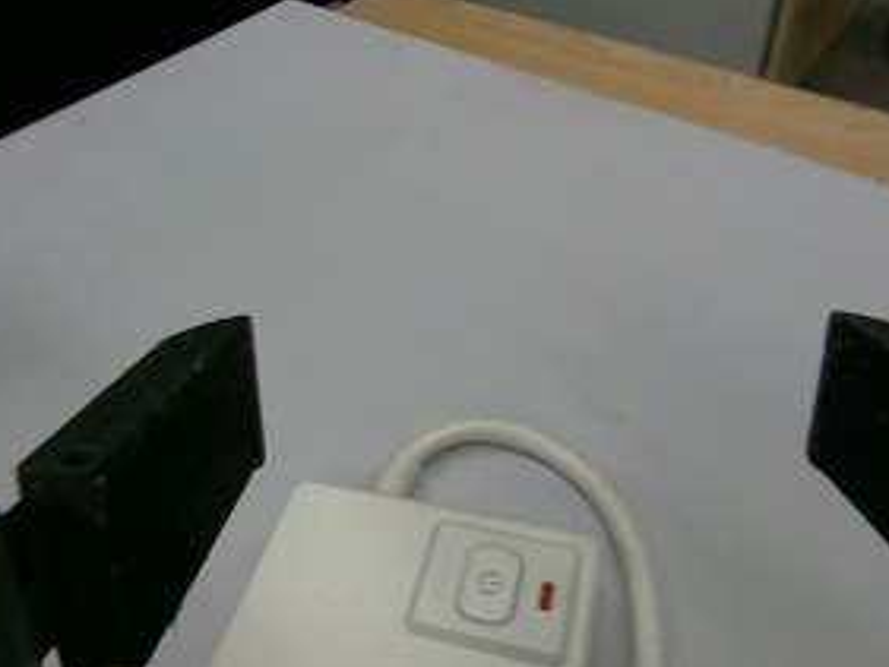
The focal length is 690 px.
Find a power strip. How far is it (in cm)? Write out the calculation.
Position in the image: (406, 589)
Endpoints: (251, 583), (596, 583)
Size in the image = 596 - 251 = 345 px
Actual size ≈ 8.6 cm
Depth = focal length * actual size / size in the image = 690 * 8.6 / 345 = 17.2 cm
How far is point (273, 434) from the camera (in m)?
0.234
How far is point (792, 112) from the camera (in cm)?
38.0
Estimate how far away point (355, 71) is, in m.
0.419
